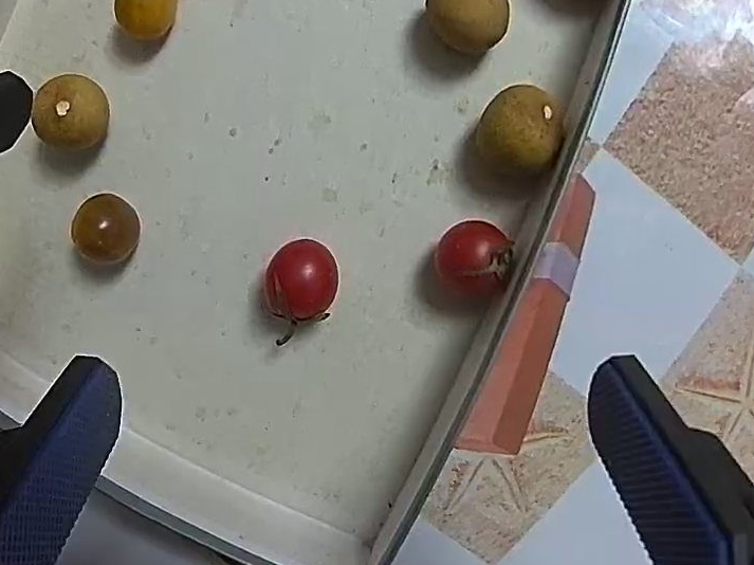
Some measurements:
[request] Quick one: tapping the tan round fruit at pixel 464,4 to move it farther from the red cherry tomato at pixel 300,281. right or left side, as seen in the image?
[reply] Left.
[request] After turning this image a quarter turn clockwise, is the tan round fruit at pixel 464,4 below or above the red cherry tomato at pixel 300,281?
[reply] Below.
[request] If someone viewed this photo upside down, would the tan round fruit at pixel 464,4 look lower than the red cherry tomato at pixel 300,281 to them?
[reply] Yes.
